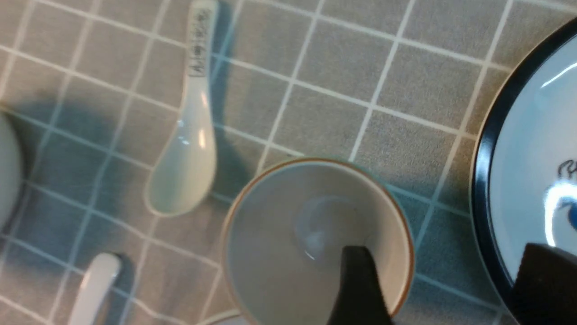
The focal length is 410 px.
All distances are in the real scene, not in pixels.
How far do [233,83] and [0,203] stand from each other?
0.15 meters

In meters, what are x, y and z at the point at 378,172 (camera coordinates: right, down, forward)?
(0.044, 0.001, 0.217)

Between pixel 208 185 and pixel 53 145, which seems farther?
pixel 53 145

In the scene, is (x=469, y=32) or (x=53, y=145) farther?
(x=53, y=145)

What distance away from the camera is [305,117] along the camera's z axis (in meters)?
0.23

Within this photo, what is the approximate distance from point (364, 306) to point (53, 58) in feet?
0.88

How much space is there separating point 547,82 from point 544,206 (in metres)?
0.06

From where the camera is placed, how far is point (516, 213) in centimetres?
19.0

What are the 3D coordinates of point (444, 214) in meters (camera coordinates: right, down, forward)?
(0.075, 0.022, 0.208)

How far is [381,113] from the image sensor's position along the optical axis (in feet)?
0.72

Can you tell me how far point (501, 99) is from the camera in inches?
7.32

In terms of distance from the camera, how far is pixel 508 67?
0.673ft

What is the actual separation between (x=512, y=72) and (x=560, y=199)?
0.06 metres

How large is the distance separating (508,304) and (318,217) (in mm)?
93

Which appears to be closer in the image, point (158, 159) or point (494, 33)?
point (494, 33)

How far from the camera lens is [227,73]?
238 millimetres

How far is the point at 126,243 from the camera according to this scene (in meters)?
0.25

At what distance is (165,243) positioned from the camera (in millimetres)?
242

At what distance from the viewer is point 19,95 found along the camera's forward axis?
0.27m

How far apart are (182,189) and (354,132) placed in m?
0.10

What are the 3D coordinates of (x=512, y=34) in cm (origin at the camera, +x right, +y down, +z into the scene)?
(10.8, -6.7, 20.5)
